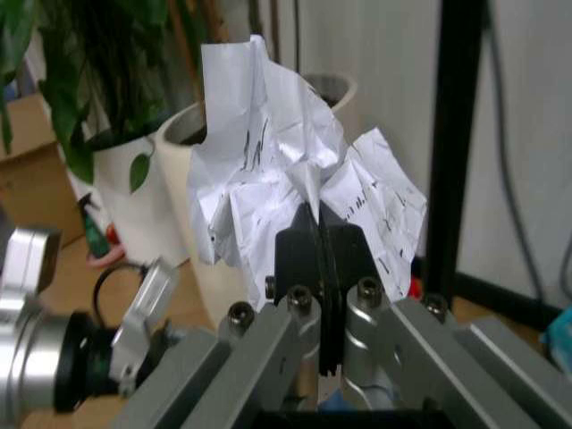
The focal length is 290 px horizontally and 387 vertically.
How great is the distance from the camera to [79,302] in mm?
1158

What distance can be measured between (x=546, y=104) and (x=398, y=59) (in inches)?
12.00

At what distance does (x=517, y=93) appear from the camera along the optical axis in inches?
22.79

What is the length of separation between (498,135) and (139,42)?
3.341 feet

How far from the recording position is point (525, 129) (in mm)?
589

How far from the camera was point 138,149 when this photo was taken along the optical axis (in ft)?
3.12

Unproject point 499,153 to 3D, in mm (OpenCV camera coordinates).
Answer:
(471, -107, 632)

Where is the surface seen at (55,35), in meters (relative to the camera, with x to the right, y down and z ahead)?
(-0.578, -0.347, 0.725)

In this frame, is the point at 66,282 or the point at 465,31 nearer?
the point at 465,31

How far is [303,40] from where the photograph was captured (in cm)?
89.0

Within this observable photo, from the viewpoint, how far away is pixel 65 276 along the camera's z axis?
133.0 cm

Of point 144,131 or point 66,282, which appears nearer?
point 144,131

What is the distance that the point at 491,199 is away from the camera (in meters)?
0.67

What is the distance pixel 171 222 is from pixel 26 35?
57.9 centimetres

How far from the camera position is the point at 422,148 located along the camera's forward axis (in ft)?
2.44

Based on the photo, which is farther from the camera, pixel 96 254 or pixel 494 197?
pixel 96 254

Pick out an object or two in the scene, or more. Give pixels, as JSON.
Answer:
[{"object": "paper", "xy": [278, 179]}]

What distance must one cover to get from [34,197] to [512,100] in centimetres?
172.8
